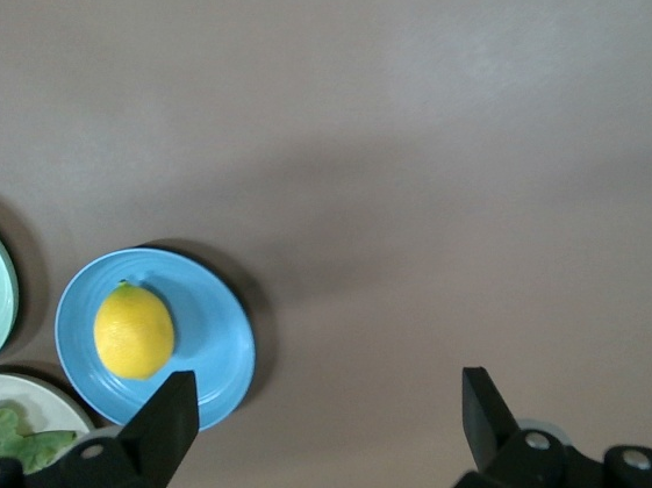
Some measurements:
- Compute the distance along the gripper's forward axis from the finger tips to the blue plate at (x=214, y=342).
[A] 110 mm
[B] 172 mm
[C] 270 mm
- C
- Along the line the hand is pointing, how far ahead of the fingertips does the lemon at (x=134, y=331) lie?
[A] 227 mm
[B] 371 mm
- A
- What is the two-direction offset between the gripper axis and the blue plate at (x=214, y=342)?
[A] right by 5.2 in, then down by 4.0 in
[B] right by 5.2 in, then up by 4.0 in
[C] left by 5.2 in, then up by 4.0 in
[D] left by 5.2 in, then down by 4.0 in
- D
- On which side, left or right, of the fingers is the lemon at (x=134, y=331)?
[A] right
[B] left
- B
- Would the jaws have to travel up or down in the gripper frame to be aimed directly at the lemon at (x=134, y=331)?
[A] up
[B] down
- B
